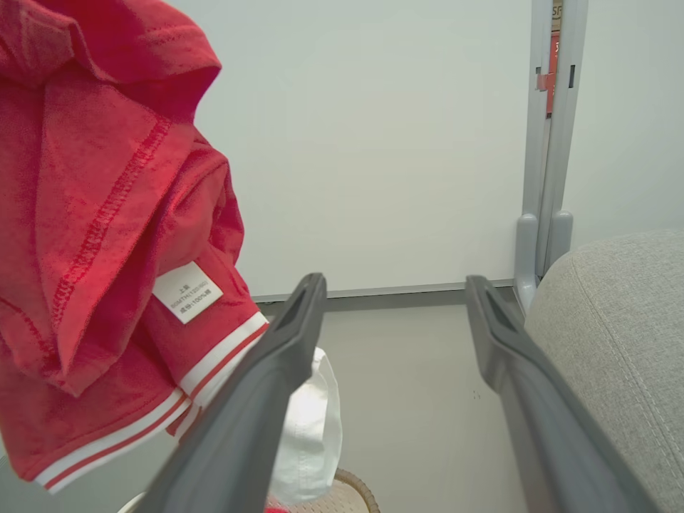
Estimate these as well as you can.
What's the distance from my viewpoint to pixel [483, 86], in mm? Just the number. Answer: 565
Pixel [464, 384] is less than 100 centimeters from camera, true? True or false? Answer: true
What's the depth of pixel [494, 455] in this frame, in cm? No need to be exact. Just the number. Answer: 51
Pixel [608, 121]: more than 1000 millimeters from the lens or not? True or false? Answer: false
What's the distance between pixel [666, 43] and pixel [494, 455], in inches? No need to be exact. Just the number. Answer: 28
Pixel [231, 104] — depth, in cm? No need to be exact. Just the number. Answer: 66
